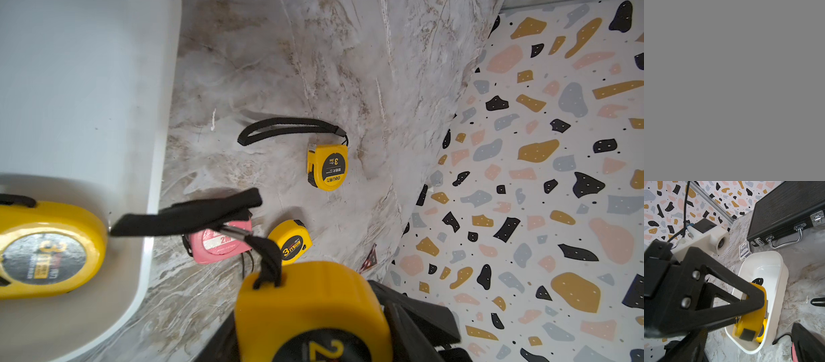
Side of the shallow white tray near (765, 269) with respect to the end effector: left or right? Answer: That's right.
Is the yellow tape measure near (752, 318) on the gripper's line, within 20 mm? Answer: Yes
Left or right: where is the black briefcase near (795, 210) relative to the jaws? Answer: My answer: right.
